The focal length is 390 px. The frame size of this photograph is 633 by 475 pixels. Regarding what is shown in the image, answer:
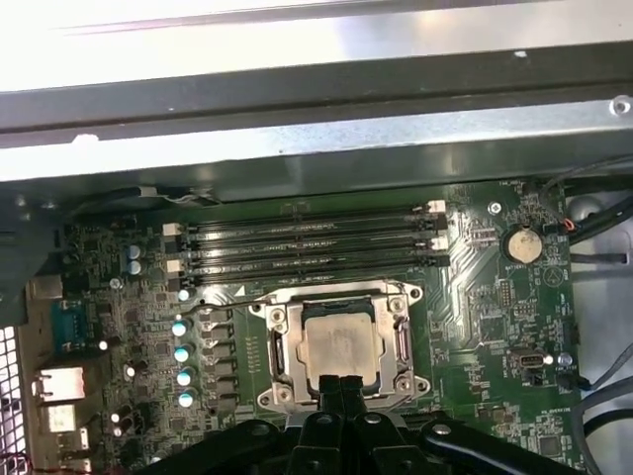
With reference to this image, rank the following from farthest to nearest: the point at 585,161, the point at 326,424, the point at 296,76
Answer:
the point at 585,161
the point at 326,424
the point at 296,76

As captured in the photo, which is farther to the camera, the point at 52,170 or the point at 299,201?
the point at 299,201

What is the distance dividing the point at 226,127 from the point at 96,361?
19.3 cm

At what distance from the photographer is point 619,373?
24.7 cm

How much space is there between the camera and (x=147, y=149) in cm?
8.3

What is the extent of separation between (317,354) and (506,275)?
12.2cm

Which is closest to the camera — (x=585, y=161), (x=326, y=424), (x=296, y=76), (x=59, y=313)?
(x=296, y=76)

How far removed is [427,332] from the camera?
0.233 meters

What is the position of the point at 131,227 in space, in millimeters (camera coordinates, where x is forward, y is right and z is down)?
(231, -108, -9)

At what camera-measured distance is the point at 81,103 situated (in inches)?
3.22

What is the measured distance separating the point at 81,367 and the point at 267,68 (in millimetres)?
193

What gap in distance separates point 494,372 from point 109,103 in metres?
0.240

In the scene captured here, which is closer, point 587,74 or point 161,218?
point 587,74

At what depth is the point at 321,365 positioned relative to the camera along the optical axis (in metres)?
0.225

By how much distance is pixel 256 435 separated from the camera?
0.348 feet

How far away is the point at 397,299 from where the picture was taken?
226 mm

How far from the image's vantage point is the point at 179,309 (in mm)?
232

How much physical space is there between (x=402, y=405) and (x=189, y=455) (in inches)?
6.54

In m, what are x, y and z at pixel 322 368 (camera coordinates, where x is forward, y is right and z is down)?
(0.224, 0.005, 0.072)

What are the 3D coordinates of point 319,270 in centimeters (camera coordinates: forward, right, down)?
(23.1, 0.3, 1.7)

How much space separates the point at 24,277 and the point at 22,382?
60 mm

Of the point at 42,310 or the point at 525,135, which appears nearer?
the point at 525,135

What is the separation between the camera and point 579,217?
9.77 inches
